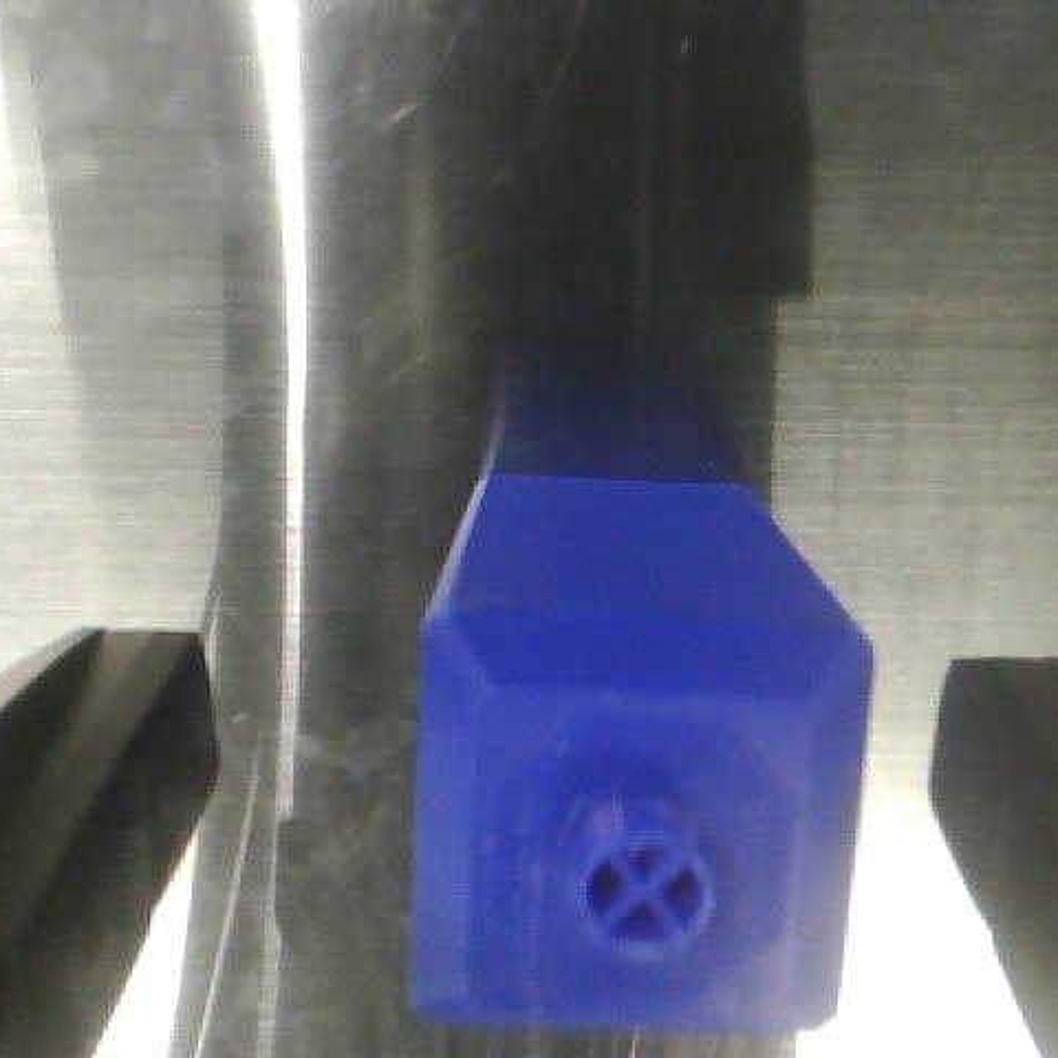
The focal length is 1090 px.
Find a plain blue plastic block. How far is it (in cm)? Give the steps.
Pixel: (646, 682)
Opposite edges: (421, 746), (859, 765)
Span in the image = sqrt((859 - 421)^2 + (765 - 746)^2) = 438 px
True span ≈ 4.3 cm
Distance from the camera = focal length * true span / span in the image = 1090 * 4.3 / 438 = 10.7 cm
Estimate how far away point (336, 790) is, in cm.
18.2
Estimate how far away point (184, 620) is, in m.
0.18
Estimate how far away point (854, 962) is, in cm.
19.2
